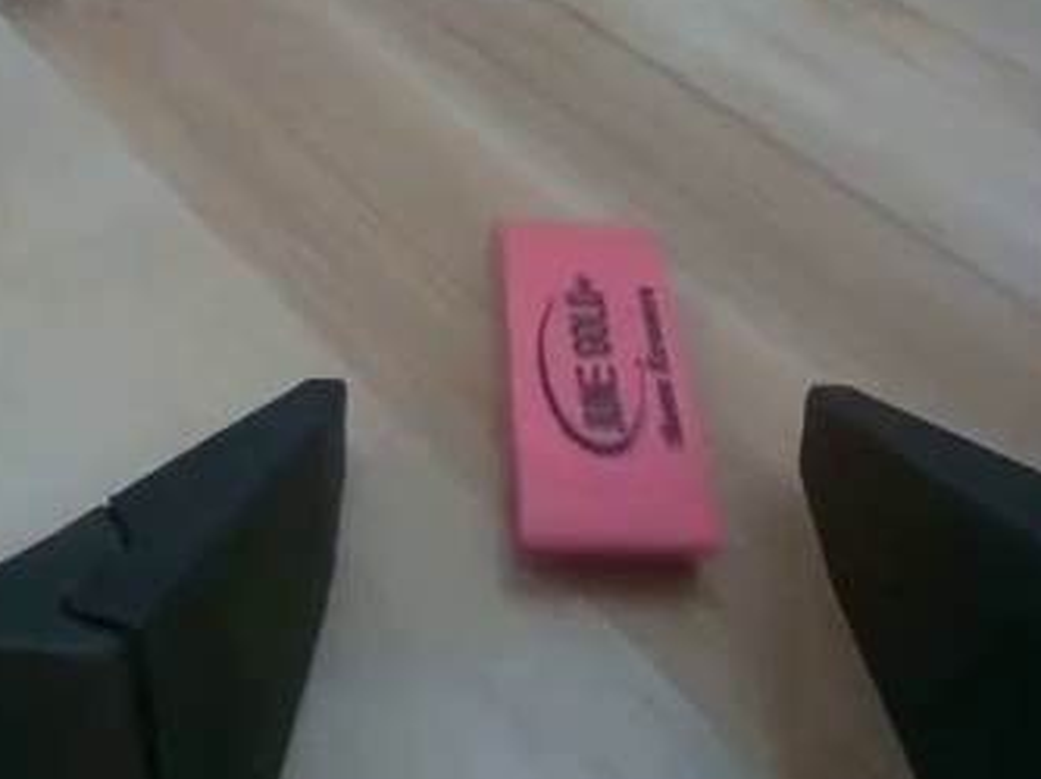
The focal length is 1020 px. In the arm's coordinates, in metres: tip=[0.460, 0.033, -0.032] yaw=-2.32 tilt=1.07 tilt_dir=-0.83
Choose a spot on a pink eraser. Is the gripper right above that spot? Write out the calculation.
Pink eraser: at (608, 383)
Where the gripper would land: (579, 417)
Gap right in the image: about 0.000 m
Gap up in the image: about -0.004 m
Image right, in the arm's axes = (cos(yaw), sin(yaw)) = (cos(-2.32), sin(-2.32)) = (-0.681, -0.732)
Image up, in the arm's axes = (-sin(yaw), cos(yaw)) = (0.732, -0.681)
Move = gap right * image right + gap up * image up = 0.000 * (-0.681, -0.732) + (-0.004) * (0.732, -0.681) = (-0.003, 0.003) m
Target = tip + move = (0.460, 0.033) + (-0.003, 0.003) = (0.457, 0.036) m
Distance to move = sqrt((-0.003)^2 + 0.003^2) = 0.004 m
Lined up (within 0.02 m)? 0.004 < 0.02, so yes
